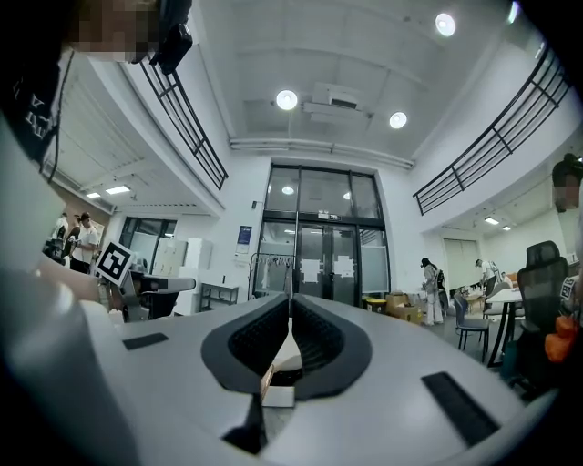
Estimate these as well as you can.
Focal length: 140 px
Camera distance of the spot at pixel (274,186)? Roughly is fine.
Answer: ~3.8 m
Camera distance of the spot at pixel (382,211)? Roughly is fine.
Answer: ~3.5 m
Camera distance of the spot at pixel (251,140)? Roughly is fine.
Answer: ~3.4 m
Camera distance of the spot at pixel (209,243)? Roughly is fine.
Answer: ~2.9 m
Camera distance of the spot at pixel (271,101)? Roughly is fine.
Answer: ~2.8 m
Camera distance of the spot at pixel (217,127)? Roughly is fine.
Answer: ~2.7 m
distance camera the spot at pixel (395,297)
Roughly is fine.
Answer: ~2.3 m
